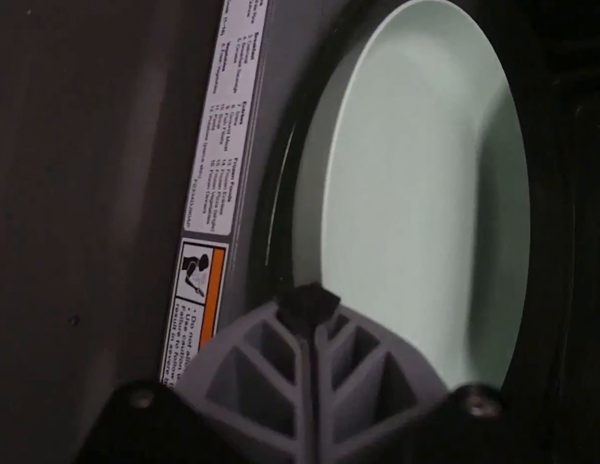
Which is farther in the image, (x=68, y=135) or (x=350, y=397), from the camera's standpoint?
(x=68, y=135)

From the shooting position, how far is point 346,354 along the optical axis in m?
0.094

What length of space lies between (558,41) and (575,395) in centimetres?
27.8

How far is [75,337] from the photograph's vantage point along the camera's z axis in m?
0.170

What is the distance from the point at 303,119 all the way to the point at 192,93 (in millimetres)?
56

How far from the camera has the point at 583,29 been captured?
318mm

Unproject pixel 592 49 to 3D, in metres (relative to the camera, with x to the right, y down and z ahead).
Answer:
(0.226, -0.137, 0.338)

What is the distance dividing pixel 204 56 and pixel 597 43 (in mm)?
306

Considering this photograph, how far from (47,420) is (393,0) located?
0.207 metres

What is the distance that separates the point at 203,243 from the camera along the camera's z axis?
0.566 ft

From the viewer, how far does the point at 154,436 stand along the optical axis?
0.216ft

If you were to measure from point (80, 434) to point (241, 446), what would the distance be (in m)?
0.131

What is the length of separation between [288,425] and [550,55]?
0.389 metres

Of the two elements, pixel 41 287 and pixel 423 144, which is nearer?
pixel 41 287

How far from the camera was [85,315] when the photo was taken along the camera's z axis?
6.77 inches

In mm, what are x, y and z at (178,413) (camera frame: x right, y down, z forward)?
(-17, 26, 70)

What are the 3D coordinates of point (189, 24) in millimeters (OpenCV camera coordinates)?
(-46, -85, 191)

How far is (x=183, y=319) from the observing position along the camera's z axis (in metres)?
0.175

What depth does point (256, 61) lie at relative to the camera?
0.548 feet

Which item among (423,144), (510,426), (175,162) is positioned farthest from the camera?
(423,144)

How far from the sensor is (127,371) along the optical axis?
184mm

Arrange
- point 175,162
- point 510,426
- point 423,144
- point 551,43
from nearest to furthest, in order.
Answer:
1. point 510,426
2. point 175,162
3. point 423,144
4. point 551,43
